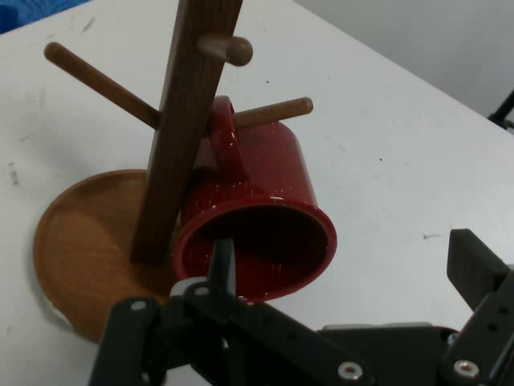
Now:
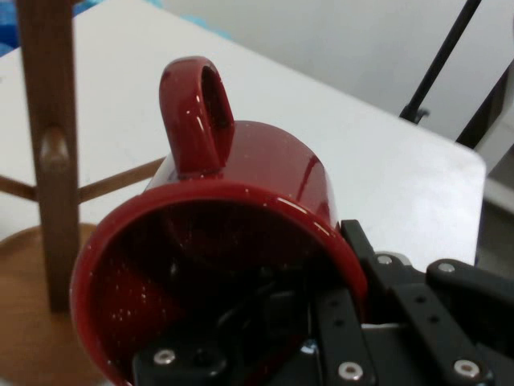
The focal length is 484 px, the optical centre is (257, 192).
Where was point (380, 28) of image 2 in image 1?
[466, 34]
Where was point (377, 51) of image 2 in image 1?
[459, 58]
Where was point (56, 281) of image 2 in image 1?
[148, 228]
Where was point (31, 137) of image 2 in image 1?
[178, 47]
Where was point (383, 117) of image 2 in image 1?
[477, 119]
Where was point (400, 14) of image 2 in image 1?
[490, 21]
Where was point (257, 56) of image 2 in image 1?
[349, 38]
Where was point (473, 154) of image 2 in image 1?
out of view
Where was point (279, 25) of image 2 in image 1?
[357, 19]
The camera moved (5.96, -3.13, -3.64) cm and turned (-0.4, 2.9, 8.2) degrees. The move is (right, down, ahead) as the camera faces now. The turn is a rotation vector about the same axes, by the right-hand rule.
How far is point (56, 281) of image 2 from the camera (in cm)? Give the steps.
In image 1: (148, 228)
Lens distortion: small
Corrected for the turn = (148, 228) rotated by (0.4, -2.9, -8.2) degrees = (128, 242)
Parallax in x = 128 - 56 = 72 px
Pixels from centre = 128 - 257 = -129 px
Depth = (focal length * move right - pixels from centre * move ahead) / parallax = (484 * 5.96 - (-129) * (-3.64)) / 72 = (2884.64 - 469.56) / 72 = 2415.08 / 72 = 33.5 cm
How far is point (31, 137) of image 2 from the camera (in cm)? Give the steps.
In image 1: (178, 47)
Lens distortion: small
Corrected for the turn = (178, 47) rotated by (0.4, -2.9, -8.2) degrees = (132, 56)
Parallax in x = 132 - 31 = 101 px
Pixels from centre = 132 - 257 = -125 px
Depth = (focal length * move right - pixels from centre * move ahead) / parallax = (484 * 5.96 - (-125) * (-3.64)) / 101 = (2884.64 - 455) / 101 = 2429.64 / 101 = 24.1 cm
